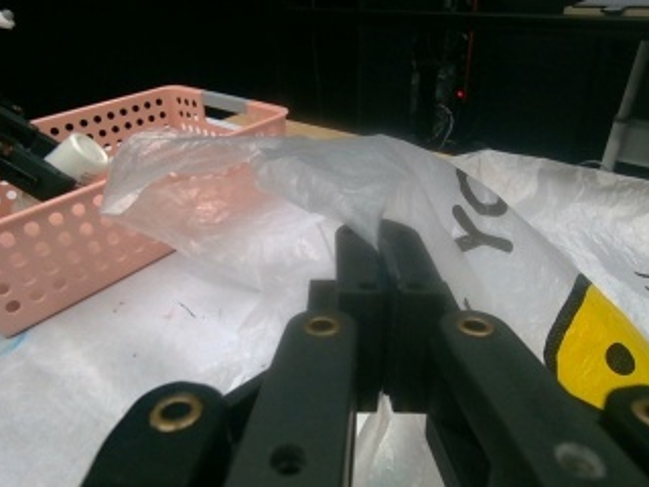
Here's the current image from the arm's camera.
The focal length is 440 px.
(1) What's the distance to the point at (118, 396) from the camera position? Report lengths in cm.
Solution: Approximately 25.3 cm.
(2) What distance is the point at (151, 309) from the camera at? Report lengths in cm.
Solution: About 31.6 cm.
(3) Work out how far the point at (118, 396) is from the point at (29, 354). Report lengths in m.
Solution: ~0.082 m
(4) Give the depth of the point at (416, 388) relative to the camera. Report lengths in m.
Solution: I'd say 0.083 m.
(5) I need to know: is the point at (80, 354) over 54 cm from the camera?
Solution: no
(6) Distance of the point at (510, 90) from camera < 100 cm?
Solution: no
